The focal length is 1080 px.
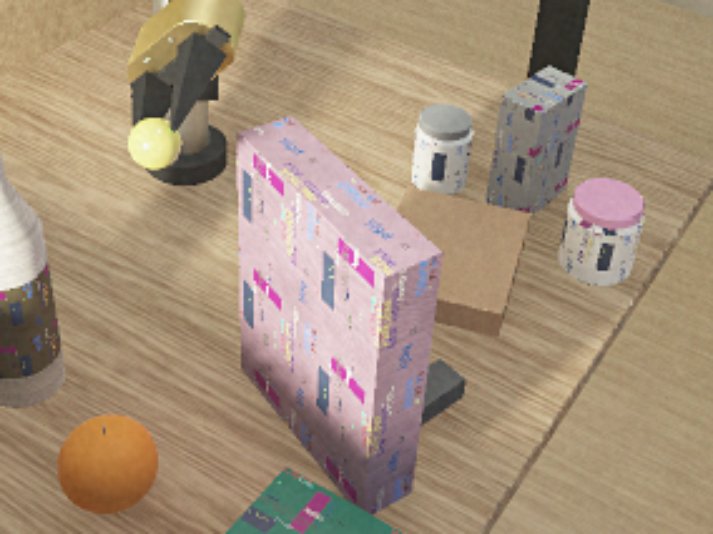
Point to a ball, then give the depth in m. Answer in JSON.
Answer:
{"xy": [154, 144], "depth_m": 0.823}

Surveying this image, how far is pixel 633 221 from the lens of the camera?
117.5 cm

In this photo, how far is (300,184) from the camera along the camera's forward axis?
869 mm

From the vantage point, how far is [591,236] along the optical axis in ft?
3.88

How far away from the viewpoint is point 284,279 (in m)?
0.94

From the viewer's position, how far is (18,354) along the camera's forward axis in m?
1.01

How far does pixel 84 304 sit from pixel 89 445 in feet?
0.88

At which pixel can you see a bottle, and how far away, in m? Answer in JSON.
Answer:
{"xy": [3, 277], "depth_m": 0.953}

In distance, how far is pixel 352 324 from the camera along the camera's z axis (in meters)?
0.86

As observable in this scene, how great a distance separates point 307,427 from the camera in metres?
1.01

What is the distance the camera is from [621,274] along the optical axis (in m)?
1.22

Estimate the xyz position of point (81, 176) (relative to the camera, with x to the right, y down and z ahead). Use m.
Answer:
(-0.335, -0.112, 1.338)

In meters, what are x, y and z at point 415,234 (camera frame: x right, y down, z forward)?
(0.045, -0.025, 0.828)

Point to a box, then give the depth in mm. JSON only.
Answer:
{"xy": [470, 256], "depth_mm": 1205}
